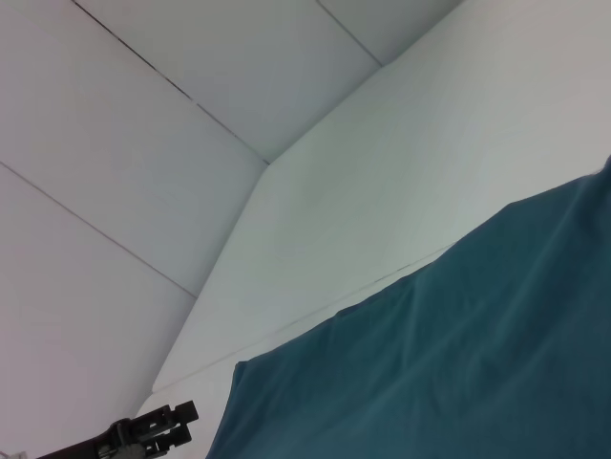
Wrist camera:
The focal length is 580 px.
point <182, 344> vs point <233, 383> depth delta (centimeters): 32.0
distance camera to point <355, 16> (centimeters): 100.5
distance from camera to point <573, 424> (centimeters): 30.0
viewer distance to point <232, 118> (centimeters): 125.5
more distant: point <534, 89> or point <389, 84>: point <389, 84>
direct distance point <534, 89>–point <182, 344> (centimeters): 69.1
